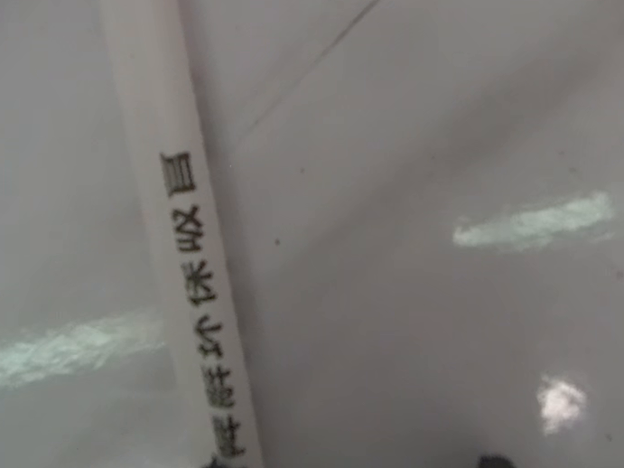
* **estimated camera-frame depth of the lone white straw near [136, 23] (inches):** 3.4
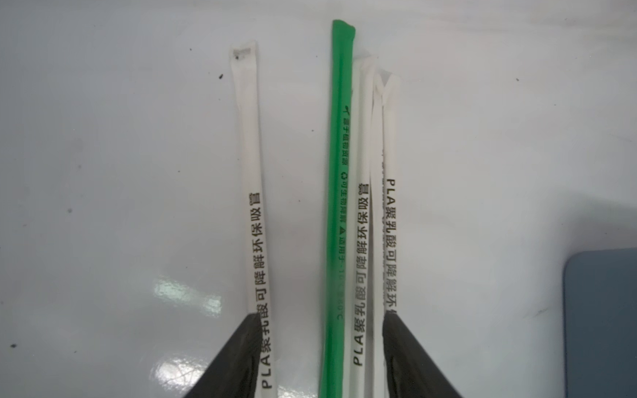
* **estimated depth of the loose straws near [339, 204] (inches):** 5.5
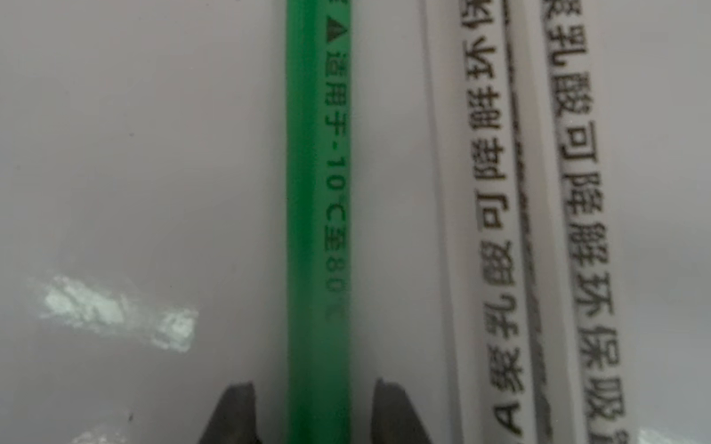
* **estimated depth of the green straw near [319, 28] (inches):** 3.7
